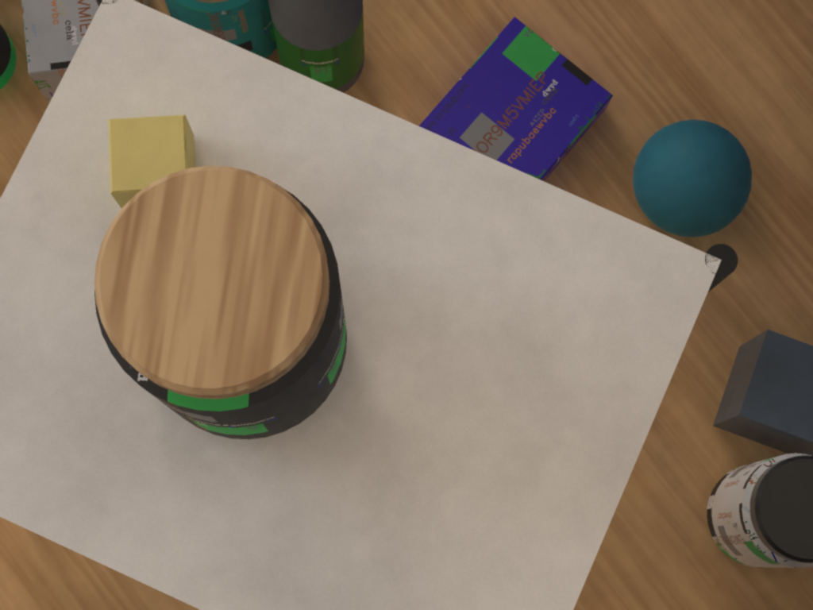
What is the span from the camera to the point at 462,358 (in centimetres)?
62.5

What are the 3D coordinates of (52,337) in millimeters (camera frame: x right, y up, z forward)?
(-148, -13, 623)

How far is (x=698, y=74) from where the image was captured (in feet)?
3.14

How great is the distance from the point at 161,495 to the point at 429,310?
5.30 inches

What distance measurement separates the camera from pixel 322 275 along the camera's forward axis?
488 millimetres

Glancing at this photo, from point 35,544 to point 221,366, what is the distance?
1.522 ft

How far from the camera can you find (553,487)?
617 mm

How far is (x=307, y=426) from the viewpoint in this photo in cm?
61.9

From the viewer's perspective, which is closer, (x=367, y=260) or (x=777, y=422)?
(x=367, y=260)

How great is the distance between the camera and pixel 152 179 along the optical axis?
60.4 cm

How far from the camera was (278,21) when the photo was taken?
2.777 feet

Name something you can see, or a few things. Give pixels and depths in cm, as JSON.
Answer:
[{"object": "block", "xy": [147, 152], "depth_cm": 60.6}, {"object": "jar", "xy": [223, 301], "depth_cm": 48.6}]

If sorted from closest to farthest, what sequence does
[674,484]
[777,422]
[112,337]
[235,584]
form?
[112,337] < [235,584] < [777,422] < [674,484]

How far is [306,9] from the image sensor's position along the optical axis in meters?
0.83

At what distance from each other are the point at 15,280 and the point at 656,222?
1.378 ft

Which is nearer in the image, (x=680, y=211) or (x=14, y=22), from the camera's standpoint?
(x=680, y=211)

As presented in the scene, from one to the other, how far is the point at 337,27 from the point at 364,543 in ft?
1.13

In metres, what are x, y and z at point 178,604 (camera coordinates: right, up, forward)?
(-0.136, -0.179, 0.894)
